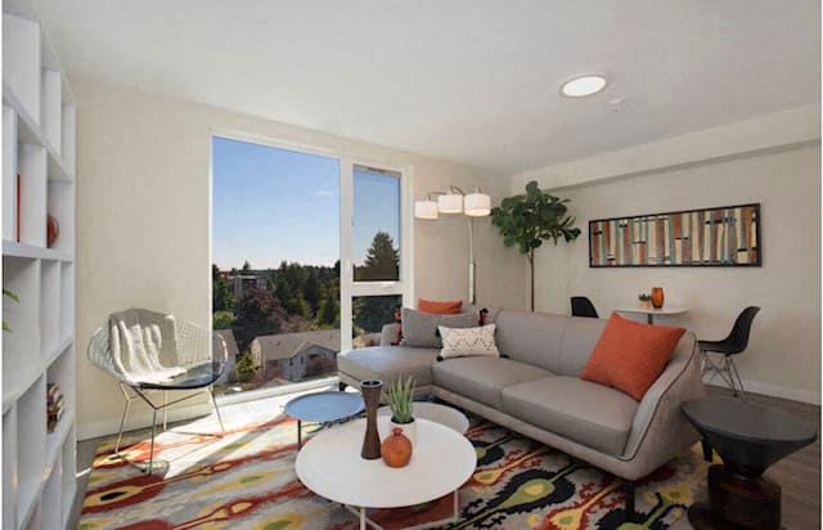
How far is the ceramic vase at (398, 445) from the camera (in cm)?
176.1
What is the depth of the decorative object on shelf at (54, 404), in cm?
184.2
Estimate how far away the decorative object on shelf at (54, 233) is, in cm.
196.6
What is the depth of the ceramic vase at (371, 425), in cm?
186.1
